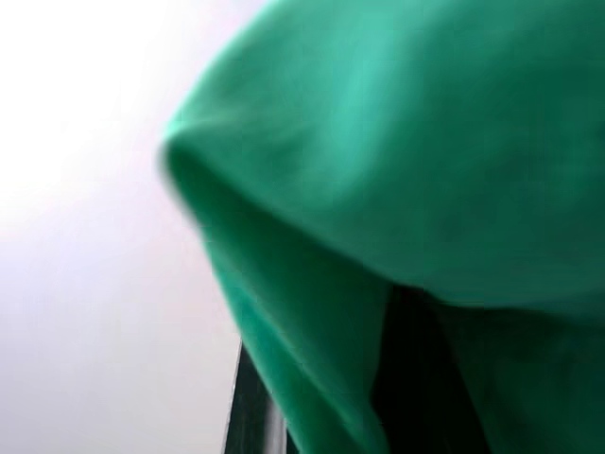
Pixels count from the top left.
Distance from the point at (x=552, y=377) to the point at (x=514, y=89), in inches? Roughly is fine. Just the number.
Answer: 3
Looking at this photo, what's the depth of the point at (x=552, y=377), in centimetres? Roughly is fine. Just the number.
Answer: 8
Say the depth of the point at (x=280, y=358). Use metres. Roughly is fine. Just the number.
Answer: 0.06
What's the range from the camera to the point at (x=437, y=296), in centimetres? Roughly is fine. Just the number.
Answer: 8
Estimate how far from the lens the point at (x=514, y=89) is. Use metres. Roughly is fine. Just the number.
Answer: 0.09
